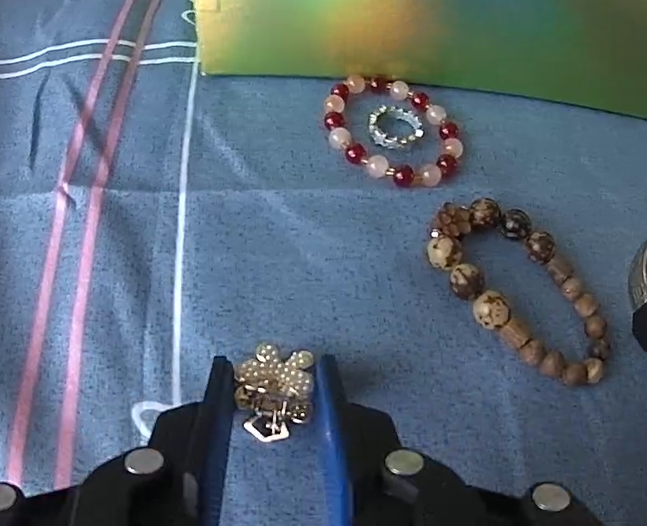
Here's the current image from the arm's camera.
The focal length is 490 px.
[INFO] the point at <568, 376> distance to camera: 13 cm
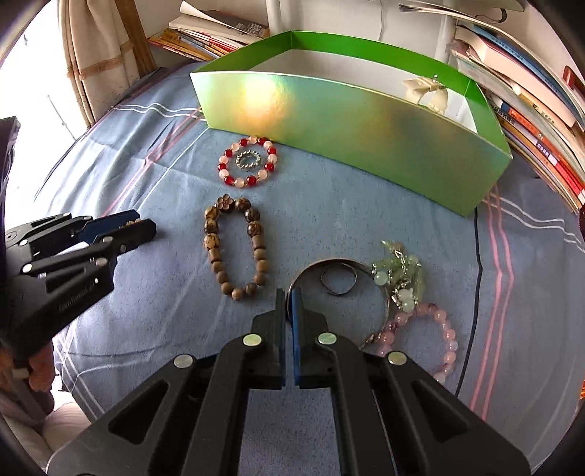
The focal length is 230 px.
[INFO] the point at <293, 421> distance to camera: 9 cm
